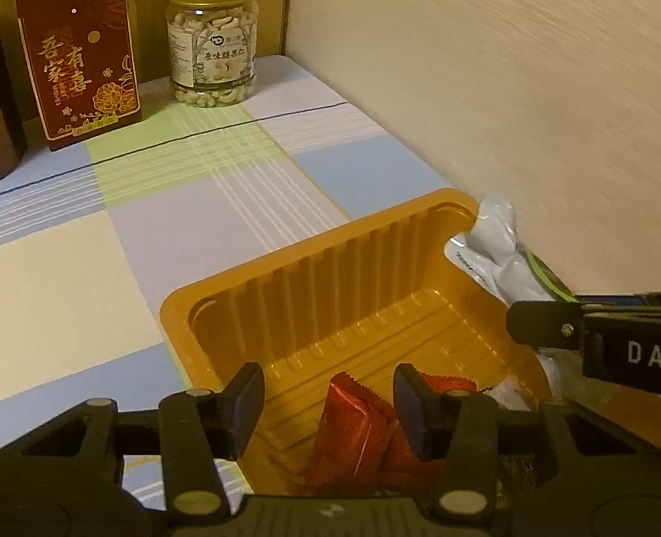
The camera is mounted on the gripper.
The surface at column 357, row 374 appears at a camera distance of 10.8 inches.
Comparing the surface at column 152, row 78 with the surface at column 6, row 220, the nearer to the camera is the surface at column 6, row 220.
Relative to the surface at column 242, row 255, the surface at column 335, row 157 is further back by 3.8 inches.
